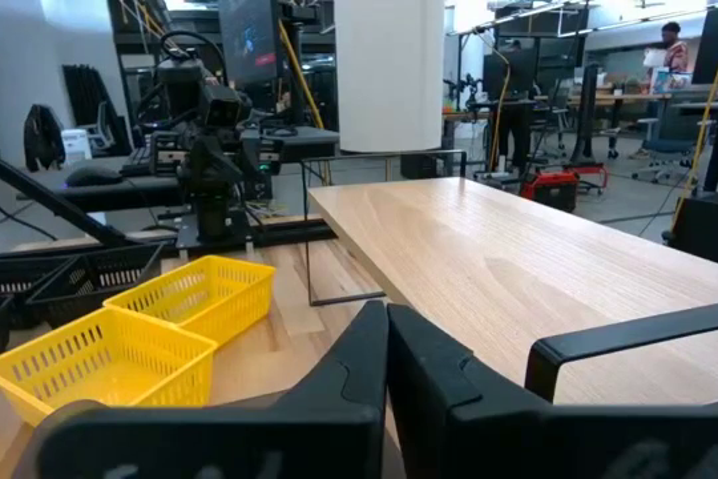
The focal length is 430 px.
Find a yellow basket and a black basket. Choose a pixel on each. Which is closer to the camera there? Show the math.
Yellow basket: at (119, 359), depth ≈ 43.5 cm
Black basket: at (107, 272), depth ≈ 62.0 cm
Depths: 43.5 < 62.0
Closer: yellow basket
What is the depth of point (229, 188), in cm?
70.5
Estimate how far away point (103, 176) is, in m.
1.032
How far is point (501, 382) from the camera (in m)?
0.066
